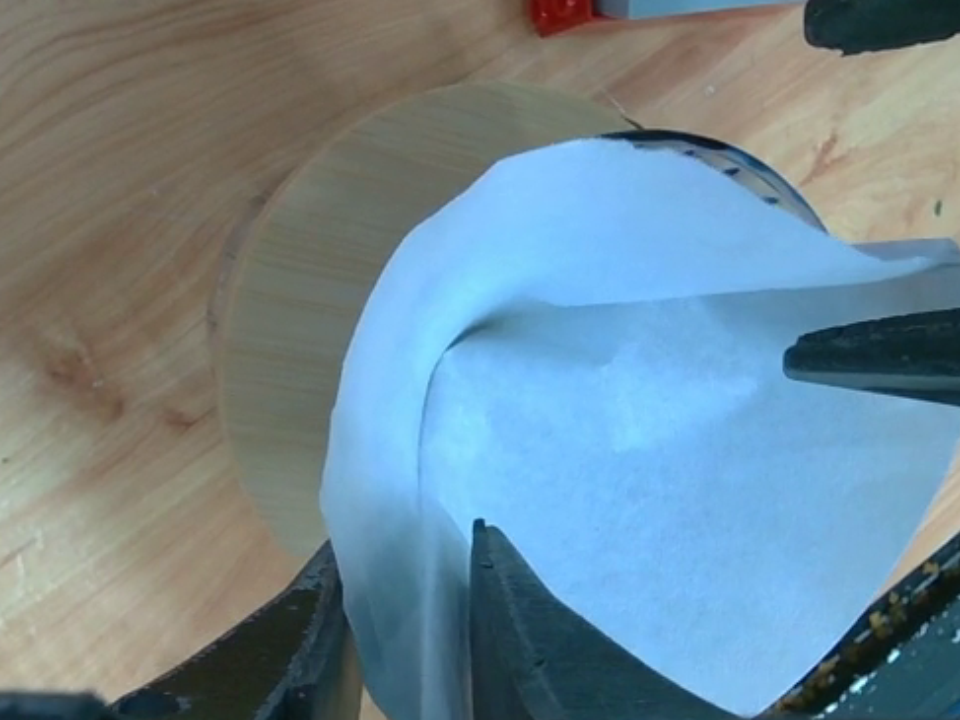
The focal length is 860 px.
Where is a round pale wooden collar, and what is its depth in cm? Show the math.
Location: (403, 162)
Edge pixels: (235, 452), (505, 85)
Apparent span = sqrt((505 - 235)^2 + (452 - 85)^2) = 456 px
Real span ≈ 9.1 cm
Distance = focal length * real span / apparent span = 860 * 9.1 / 456 = 17.2 cm
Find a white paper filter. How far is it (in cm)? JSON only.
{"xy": [570, 405], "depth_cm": 15.2}
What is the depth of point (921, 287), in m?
0.14
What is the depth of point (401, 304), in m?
0.13
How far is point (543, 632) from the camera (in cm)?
9.5
